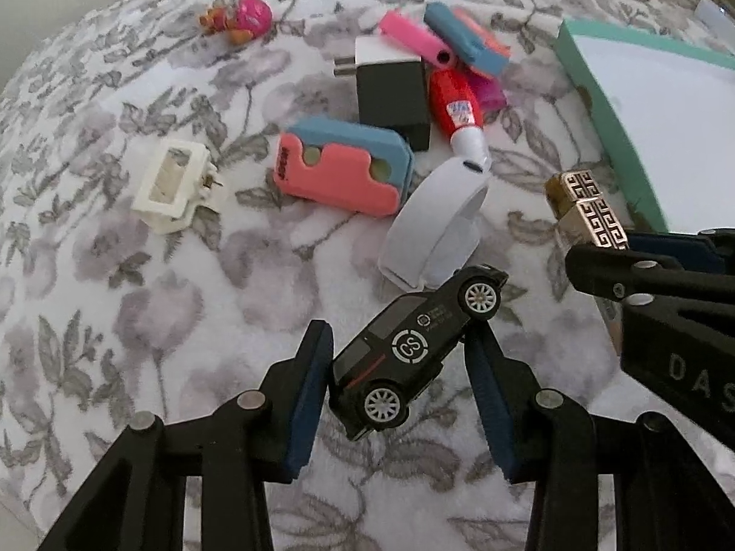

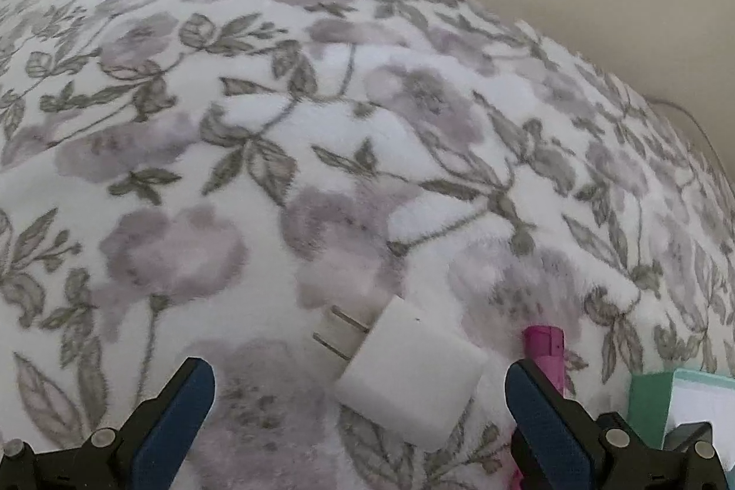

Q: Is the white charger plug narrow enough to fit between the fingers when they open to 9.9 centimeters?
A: yep
